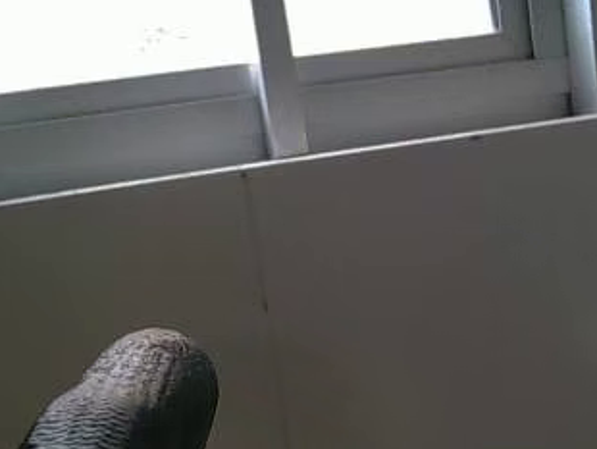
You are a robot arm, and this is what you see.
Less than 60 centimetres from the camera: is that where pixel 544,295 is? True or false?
True

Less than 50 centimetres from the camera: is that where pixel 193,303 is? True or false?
True

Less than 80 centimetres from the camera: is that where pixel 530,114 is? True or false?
True

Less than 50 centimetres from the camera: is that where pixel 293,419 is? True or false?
True

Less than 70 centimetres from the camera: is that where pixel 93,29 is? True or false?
True

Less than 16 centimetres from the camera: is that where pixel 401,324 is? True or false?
False

